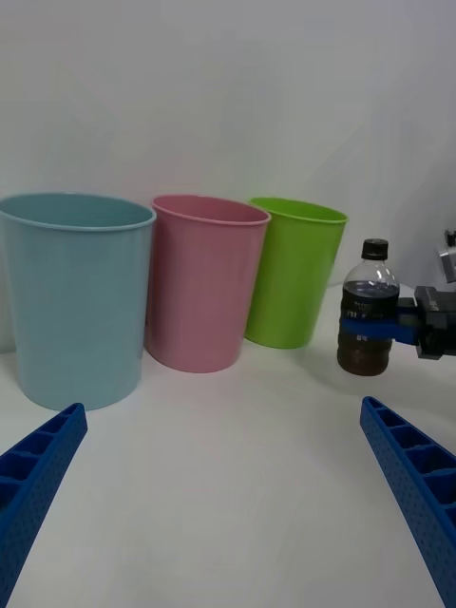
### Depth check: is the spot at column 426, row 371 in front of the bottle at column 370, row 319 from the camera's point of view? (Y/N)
N

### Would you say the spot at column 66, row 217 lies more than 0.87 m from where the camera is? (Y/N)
N

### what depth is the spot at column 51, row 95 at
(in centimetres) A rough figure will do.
43 cm

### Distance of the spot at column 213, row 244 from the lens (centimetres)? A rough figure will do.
44 cm

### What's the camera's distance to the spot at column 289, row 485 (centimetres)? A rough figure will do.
35 cm

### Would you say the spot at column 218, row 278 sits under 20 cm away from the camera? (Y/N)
N

